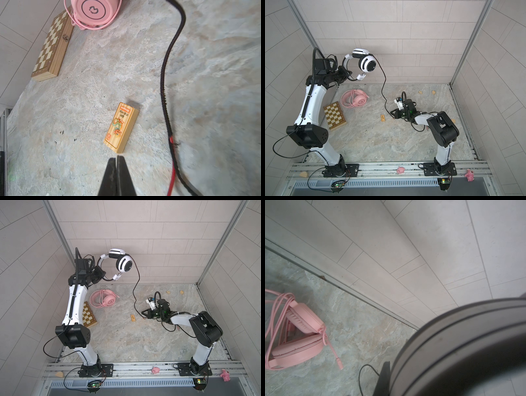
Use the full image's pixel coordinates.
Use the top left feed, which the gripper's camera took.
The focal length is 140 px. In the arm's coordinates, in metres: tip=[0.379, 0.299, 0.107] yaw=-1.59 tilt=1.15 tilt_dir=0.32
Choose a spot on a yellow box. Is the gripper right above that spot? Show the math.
Yellow box: pixel (121, 127)
Where the gripper would land: (160, 170)
Offset right in the picture ≈ -0.041 m
Offset up in the picture ≈ 0.048 m
Picture right, in the arm's axes = (cos(yaw), sin(yaw)) = (cos(-1.59), sin(-1.59)) = (-0.019, -1.000)
Picture up, in the arm's axes = (-sin(yaw), cos(yaw)) = (1.000, -0.019)
Move = offset right × picture right + offset up × picture up = -0.041 × (-0.019, -1.000) + 0.048 × (1.000, -0.019) = (0.049, 0.040) m
Target = tip + move = (0.379, 0.299) + (0.049, 0.040) = (0.428, 0.339) m
Length of the move = √(0.049² + 0.040²) = 0.063 m
Lined up (within 0.02 m)? 0.063 ≥ 0.02, so no
